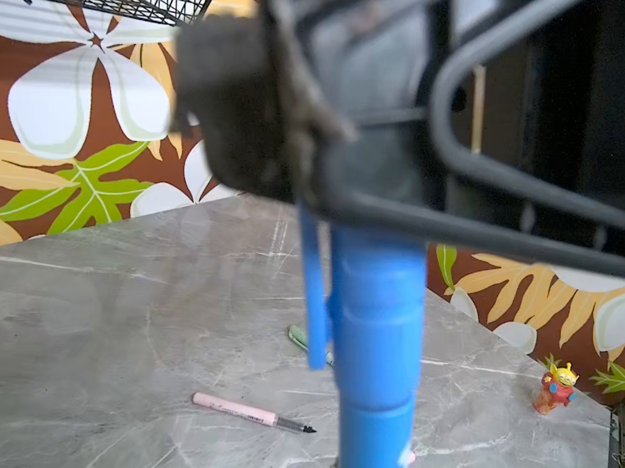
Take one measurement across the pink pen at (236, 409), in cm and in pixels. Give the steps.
Real size ≈ 12.5 cm
Endpoints: (191, 396), (315, 432)
Size in the image = √((315 - 191)² + (432 - 396)²) = 129 px
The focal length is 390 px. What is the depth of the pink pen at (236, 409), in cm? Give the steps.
Depth = focal length · real size / size in the image = 390 · 12.5 / 129 = 37.8 cm
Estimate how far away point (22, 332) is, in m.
0.377
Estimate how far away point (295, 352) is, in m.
0.471
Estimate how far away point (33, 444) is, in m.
0.306
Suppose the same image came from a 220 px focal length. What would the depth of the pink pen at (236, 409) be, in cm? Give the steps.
Depth = focal length · real size / size in the image = 220 · 12.5 / 129 = 21.3 cm
